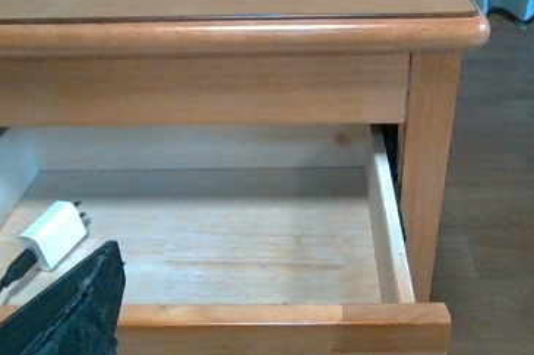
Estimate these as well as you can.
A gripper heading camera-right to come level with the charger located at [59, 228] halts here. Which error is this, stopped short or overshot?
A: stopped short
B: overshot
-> B
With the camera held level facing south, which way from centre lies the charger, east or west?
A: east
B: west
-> A
